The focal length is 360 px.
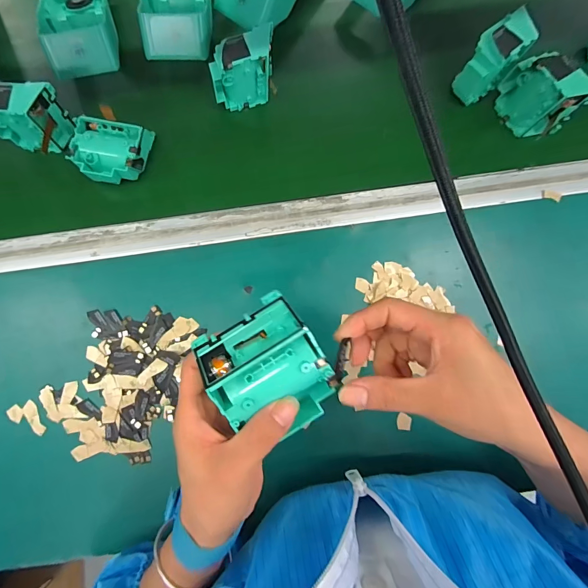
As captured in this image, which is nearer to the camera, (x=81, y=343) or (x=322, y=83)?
(x=81, y=343)

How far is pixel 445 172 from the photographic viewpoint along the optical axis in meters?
0.133

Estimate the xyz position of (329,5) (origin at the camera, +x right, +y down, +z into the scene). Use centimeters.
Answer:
(4.5, -38.1, 46.3)

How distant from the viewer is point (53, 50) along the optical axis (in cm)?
38.5

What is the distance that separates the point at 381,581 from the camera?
0.241 m

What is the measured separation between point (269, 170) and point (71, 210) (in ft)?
0.894

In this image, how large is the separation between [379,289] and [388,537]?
22.7cm

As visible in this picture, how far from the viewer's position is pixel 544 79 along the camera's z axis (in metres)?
0.393

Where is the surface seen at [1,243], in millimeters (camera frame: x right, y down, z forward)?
(-339, -59, 384)

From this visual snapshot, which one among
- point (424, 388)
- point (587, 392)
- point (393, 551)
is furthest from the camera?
point (587, 392)

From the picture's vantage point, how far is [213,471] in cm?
22.1

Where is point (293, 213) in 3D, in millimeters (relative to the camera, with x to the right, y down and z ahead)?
(-2, -94, 414)

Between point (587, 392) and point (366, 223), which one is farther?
point (587, 392)

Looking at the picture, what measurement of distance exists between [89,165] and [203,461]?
1.115 ft

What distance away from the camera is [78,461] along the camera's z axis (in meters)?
0.358

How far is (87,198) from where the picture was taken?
1.414ft

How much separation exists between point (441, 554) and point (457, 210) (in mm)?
218

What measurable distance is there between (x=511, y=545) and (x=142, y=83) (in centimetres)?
58.1

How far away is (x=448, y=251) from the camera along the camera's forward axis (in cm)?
41.8

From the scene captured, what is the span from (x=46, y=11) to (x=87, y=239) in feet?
0.953

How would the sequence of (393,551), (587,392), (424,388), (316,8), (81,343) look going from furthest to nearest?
(587,392), (316,8), (81,343), (393,551), (424,388)

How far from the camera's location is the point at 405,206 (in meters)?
0.423

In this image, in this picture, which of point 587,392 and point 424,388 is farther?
point 587,392
